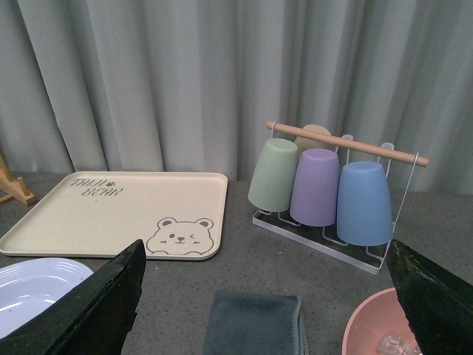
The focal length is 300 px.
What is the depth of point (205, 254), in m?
0.48
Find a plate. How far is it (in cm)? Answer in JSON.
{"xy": [32, 284], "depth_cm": 42.0}
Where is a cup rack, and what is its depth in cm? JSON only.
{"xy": [322, 239], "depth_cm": 49.0}
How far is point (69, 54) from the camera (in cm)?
57.3
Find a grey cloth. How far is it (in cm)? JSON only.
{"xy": [248, 323], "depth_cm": 36.4}
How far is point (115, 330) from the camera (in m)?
0.08
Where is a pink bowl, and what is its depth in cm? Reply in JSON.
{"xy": [368, 329], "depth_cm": 29.7}
